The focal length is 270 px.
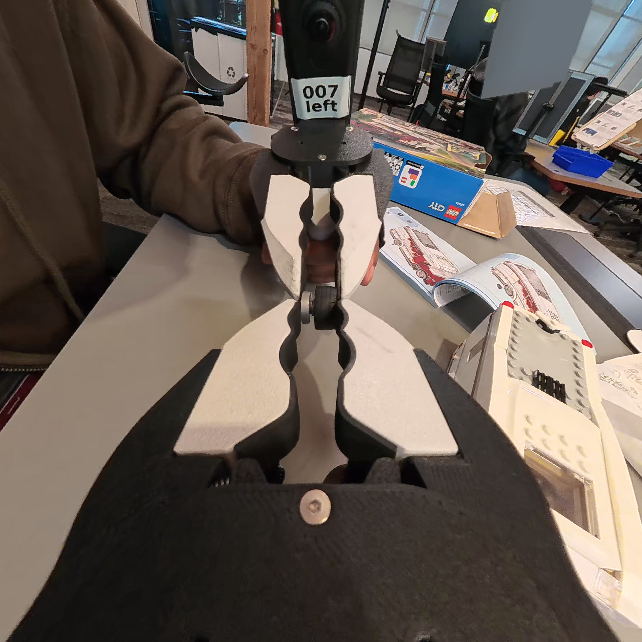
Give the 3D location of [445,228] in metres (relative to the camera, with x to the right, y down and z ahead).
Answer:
(0.207, -0.153, 0.445)

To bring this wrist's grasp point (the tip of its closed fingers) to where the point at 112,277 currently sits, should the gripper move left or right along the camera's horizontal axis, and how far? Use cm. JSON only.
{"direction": "left", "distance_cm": 27.7}

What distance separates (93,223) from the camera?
0.263 m

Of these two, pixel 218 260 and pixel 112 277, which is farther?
pixel 112 277

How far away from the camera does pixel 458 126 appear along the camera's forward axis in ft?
8.920

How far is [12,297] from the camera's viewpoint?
0.616 ft

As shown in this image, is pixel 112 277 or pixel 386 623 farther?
pixel 112 277

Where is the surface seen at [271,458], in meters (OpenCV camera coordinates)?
(-0.013, 0.037, 0.072)

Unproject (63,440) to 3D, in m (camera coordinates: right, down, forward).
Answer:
(-0.152, 0.070, 0.158)

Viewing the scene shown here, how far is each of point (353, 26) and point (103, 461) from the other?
281 millimetres

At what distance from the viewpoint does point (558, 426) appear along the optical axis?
0.439 feet

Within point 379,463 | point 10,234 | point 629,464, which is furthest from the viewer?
point 629,464

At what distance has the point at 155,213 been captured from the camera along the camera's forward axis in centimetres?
33.0

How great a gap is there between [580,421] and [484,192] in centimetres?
59.8

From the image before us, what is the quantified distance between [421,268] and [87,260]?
14.17 inches

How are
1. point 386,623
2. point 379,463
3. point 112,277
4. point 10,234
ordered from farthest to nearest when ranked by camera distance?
1. point 112,277
2. point 10,234
3. point 379,463
4. point 386,623

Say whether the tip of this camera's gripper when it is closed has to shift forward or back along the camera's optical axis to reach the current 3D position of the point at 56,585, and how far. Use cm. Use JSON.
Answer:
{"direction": "back", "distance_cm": 10.1}

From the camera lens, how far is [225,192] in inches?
10.88

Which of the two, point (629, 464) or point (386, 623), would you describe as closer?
point (386, 623)

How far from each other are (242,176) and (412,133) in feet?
1.292

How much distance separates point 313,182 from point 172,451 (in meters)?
0.187

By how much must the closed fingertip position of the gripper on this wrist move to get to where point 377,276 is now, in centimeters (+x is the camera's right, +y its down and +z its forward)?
(6.9, -4.5, 18.0)

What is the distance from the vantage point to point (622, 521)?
0.358ft

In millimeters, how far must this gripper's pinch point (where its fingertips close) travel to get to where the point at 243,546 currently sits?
110

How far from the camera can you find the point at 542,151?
6.896 ft

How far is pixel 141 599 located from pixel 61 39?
337 millimetres

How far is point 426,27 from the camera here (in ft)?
15.167
